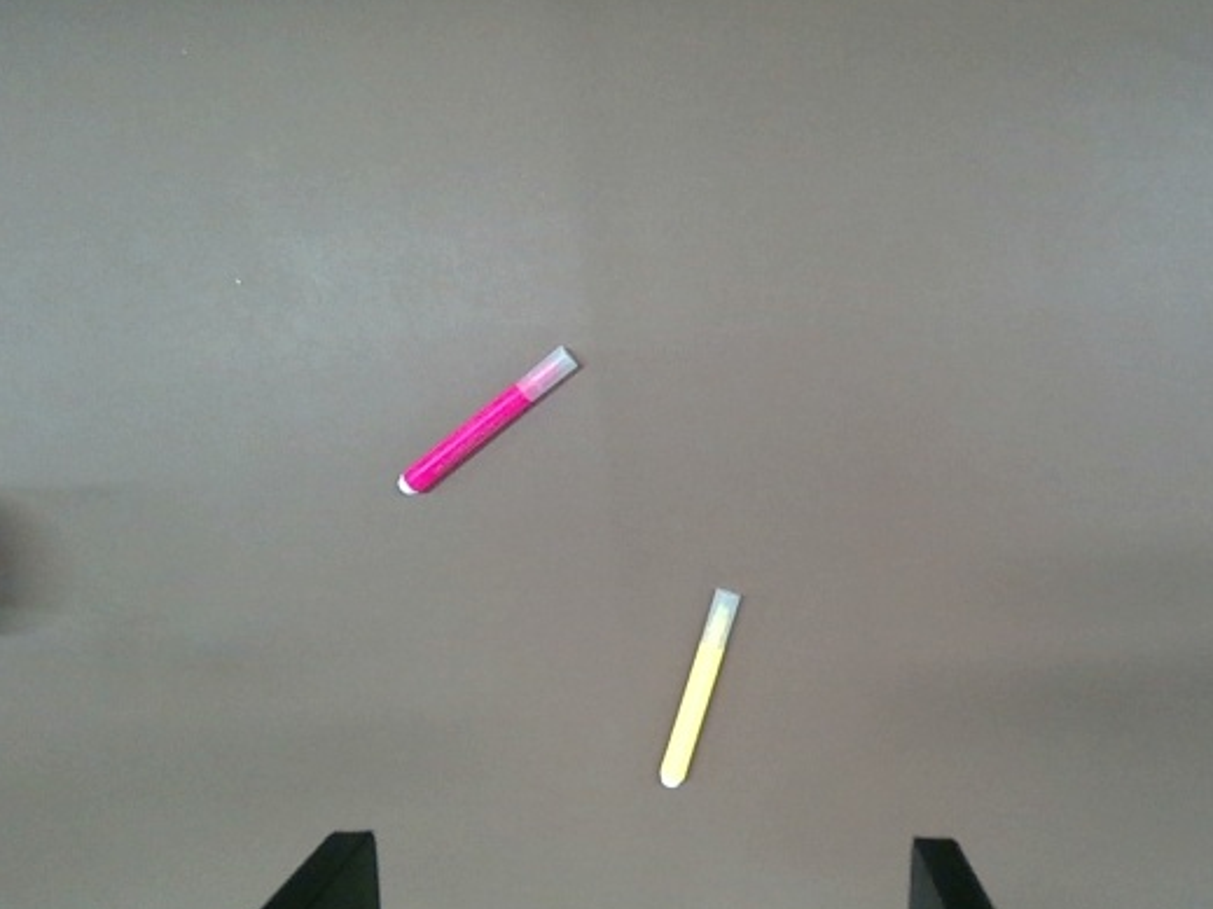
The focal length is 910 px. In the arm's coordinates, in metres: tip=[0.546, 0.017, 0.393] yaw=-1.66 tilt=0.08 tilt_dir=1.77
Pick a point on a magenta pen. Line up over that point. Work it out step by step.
Magenta pen: pixel (559, 363)
Going straight down, the gripper lands at: (737, 539)
Gap right in the picture ≈ -0.106 m
Gap up in the picture ≈ 0.108 m
Picture right, in the arm's axes = (cos(yaw), sin(yaw)) = (cos(-1.66), sin(-1.66)) = (-0.089, -0.996)
Picture up, in the arm's axes = (-sin(yaw), cos(yaw)) = (0.996, -0.089)
Move = gap right × picture right + gap up × picture up = -0.106 × (-0.089, -0.996) + 0.108 × (0.996, -0.089) = (0.117, 0.096) m
Goal = tip + move = (0.546, 0.017) + (0.117, 0.096) = (0.663, 0.113) m
Distance to move = √(0.117² + 0.096²) = 0.151 m
Lined up before the move (within 0.02 m)? 0.151 ≥ 0.02, so no
